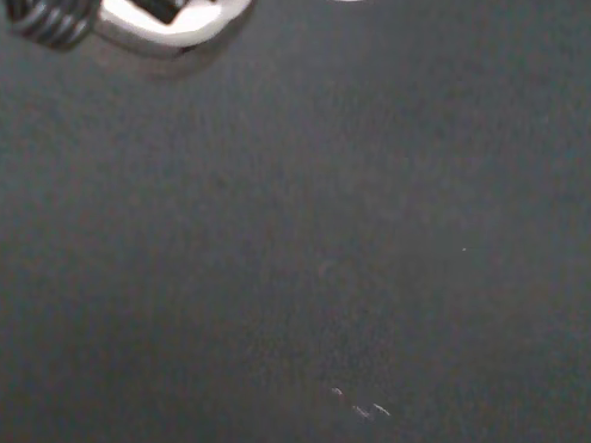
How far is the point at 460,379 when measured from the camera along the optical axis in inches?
9.24

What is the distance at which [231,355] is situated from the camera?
229 millimetres

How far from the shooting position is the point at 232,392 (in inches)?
8.84

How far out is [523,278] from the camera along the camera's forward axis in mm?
252

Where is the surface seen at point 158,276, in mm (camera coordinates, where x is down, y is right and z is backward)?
(18, -44, -237)

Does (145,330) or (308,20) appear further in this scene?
(308,20)

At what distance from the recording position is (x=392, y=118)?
27.4cm

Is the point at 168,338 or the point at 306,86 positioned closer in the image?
the point at 168,338

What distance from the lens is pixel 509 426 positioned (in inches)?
9.05

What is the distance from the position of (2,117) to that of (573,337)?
208 mm

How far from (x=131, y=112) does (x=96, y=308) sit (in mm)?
73

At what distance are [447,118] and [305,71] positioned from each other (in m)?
0.057

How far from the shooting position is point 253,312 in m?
0.236

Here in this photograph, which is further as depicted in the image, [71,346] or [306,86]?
[306,86]

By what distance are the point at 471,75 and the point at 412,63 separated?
24 mm

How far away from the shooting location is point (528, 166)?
0.272 m

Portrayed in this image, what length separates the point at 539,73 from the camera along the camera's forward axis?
11.49 inches

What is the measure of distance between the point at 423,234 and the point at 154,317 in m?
0.096

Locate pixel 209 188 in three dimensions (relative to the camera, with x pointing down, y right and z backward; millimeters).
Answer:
(-12, -30, -253)

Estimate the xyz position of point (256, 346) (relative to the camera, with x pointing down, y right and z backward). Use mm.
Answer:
(40, -12, -231)
